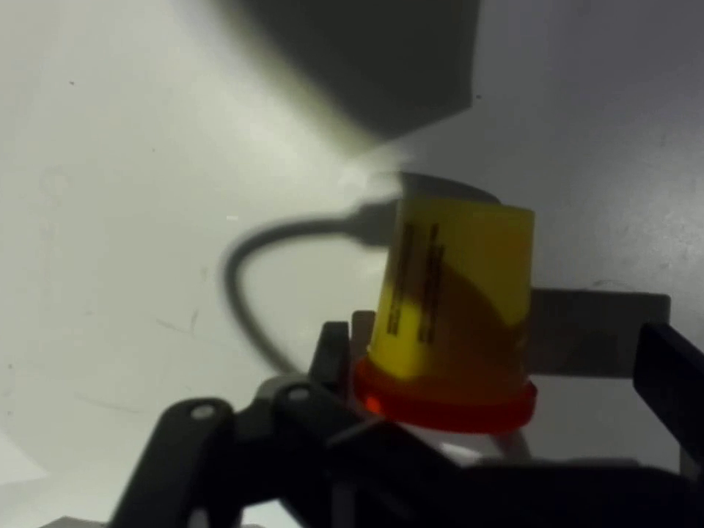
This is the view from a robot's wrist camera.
**Question:** Is the spot at (x=594, y=458) further away from the camera than the spot at (x=290, y=432)?
A) Yes
B) No
**Answer:** A) Yes

**Question:** The spot at (x=520, y=314) to the spot at (x=64, y=28), how far?
A) 1.6 cm
B) 3.4 cm
C) 7.5 cm
D) 16.5 cm
**Answer:** D) 16.5 cm

**Question:** Tell me the distance from the viewpoint to the spot at (x=347, y=491).
A) 9.4 cm
B) 16.0 cm
**Answer:** A) 9.4 cm

**Question:** does the camera sit more than 34 cm from the spot at (x=251, y=259)
A) No
B) Yes
**Answer:** A) No

**Question:** Tell me the distance between the camera and the spot at (x=520, y=314).
A) 23.8 cm
B) 40.9 cm
C) 13.9 cm
D) 8.1 cm
**Answer:** C) 13.9 cm

